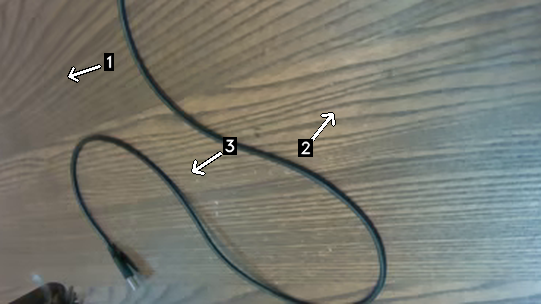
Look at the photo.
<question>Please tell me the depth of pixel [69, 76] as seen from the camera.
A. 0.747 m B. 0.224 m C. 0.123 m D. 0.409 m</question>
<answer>D</answer>
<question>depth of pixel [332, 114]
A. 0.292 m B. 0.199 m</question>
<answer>A</answer>
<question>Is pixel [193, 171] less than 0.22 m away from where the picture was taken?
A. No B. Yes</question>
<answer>A</answer>
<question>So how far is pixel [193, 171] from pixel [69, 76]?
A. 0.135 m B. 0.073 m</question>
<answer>A</answer>
